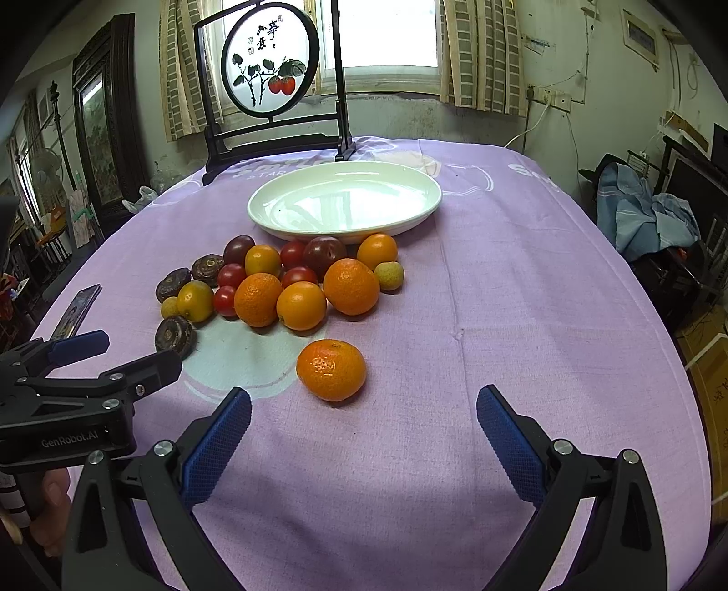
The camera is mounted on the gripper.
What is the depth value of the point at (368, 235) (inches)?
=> 10.4 inches
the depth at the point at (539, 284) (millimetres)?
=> 238 millimetres
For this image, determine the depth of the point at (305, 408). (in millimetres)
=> 171 millimetres
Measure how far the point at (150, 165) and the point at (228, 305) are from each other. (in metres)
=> 1.768 metres
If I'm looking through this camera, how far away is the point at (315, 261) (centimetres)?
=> 24.6 centimetres
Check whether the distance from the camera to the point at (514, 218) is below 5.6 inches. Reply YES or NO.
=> NO
